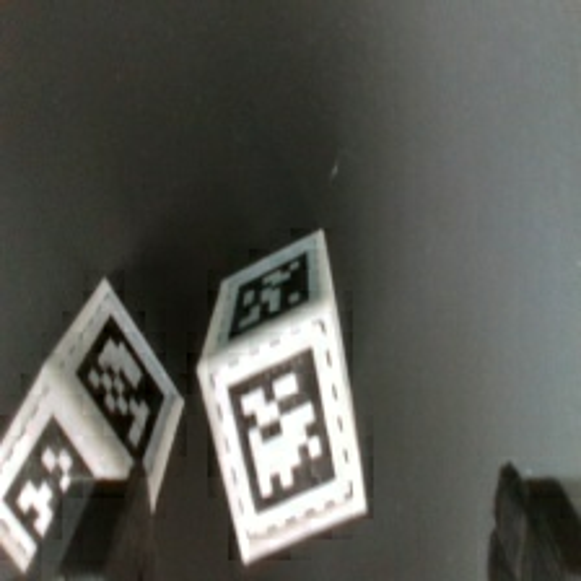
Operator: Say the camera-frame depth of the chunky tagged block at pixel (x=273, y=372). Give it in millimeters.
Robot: 91
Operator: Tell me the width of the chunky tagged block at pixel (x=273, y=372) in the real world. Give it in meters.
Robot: 0.031
